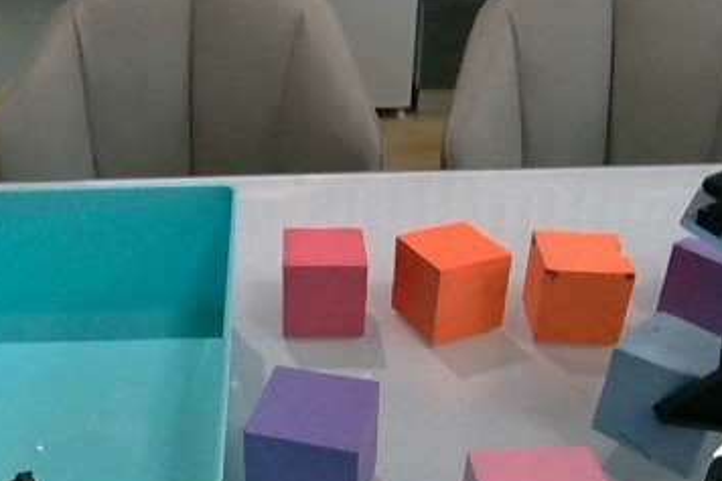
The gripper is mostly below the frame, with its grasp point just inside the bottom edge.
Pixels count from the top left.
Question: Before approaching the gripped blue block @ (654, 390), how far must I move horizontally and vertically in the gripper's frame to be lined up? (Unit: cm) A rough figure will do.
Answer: 19 centimeters right, 19 centimeters down

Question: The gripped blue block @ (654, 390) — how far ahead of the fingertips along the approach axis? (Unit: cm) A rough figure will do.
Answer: 27 centimeters

